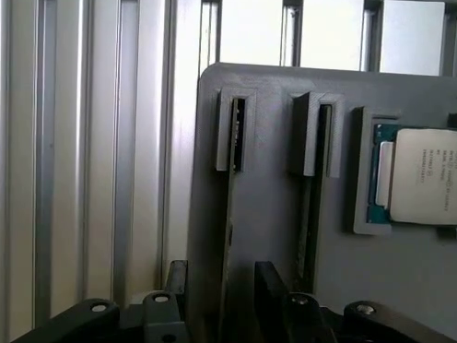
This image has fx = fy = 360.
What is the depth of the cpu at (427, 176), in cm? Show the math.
Real size ≈ 4.2 cm
Edge pixels: (425, 223), (431, 128)
Size in pixels = sqrt((431 - 425)^2 + (223 - 128)^2) = 95 px
Distance = focal length * real size / size in pixels = 360 * 4.2 / 95 = 15.9 cm
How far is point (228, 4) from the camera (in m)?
0.18
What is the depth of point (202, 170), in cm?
17.7
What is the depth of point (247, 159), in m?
0.15
